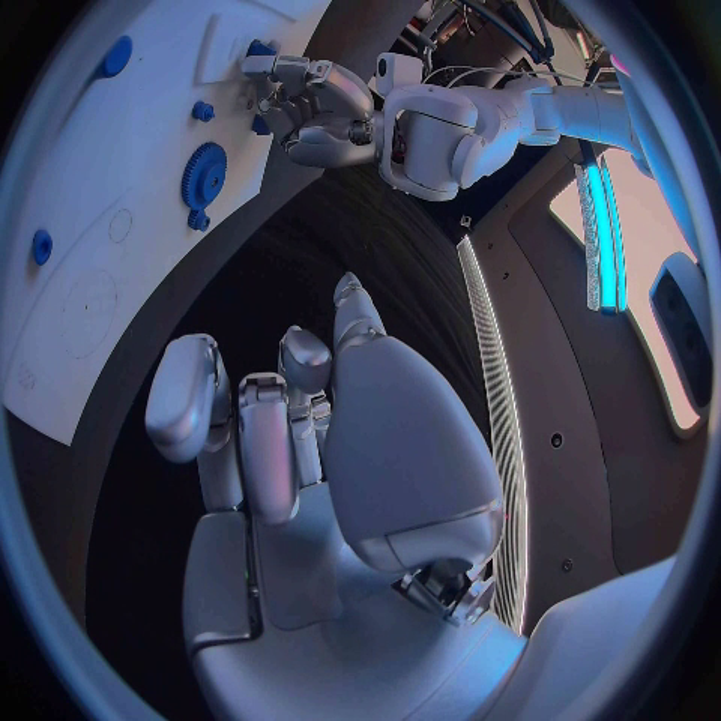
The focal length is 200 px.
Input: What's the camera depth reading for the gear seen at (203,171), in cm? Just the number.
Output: 14
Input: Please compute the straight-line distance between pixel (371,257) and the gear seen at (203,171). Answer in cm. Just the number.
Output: 107
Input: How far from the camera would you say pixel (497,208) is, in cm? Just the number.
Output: 207
